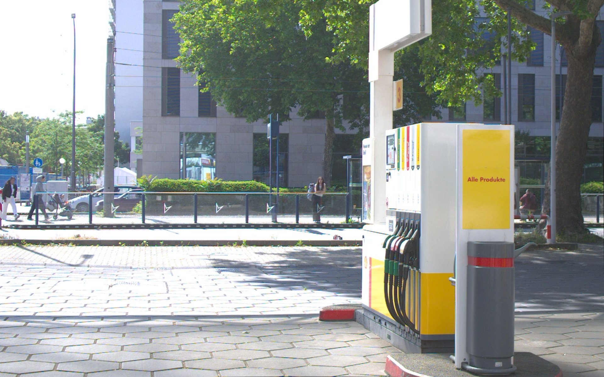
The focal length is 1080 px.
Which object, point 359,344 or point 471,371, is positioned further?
point 359,344

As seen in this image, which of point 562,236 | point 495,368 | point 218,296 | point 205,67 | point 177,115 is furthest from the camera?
point 177,115

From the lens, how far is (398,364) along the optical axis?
8.15 metres

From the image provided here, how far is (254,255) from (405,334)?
12.5 meters

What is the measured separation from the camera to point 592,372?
8576 millimetres

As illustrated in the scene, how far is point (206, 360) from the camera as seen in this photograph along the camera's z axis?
8975mm

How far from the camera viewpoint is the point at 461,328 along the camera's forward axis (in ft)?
27.9

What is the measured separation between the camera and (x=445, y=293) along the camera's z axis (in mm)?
8523

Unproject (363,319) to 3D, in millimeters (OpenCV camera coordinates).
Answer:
(671, 1419, 11437)

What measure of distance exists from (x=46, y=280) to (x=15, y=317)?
4583mm

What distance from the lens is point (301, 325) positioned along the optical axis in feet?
37.0

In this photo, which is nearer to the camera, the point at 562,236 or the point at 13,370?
the point at 13,370

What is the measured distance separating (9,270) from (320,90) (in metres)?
41.0

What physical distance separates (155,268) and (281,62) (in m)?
40.5

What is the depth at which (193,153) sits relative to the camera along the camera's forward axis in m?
69.0

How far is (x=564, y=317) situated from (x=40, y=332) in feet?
18.9

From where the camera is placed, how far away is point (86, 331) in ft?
35.3

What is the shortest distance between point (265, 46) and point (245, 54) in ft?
22.4

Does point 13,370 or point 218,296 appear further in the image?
point 218,296

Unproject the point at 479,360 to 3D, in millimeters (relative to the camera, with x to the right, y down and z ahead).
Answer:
(1284, 1248, 7691)

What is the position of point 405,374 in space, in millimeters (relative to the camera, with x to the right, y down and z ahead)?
(768, 1374, 7839)

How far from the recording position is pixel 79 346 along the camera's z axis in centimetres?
966

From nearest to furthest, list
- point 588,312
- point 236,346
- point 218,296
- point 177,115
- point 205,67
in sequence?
point 236,346
point 588,312
point 218,296
point 205,67
point 177,115
